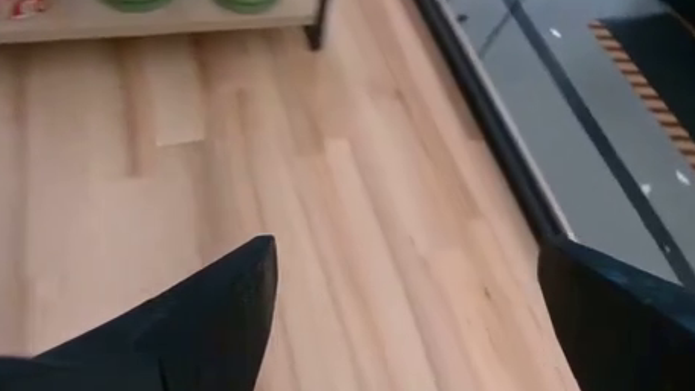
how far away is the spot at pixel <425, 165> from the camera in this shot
45.0 cm

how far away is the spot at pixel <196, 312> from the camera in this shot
7.2 cm

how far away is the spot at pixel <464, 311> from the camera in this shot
38.8 cm

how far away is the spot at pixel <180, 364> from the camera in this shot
6.5 cm

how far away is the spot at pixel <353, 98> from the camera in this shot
47.4 cm

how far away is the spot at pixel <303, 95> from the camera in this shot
46.6 cm

